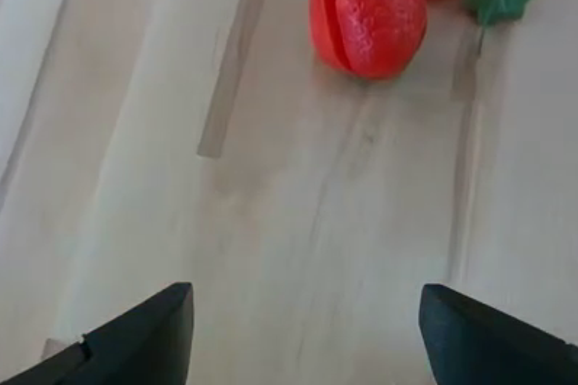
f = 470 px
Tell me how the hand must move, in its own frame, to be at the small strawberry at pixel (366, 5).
3.0 centimeters right, 7.3 centimeters up, 10.8 centimeters forward.
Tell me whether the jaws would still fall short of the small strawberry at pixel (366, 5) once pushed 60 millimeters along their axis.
Yes.
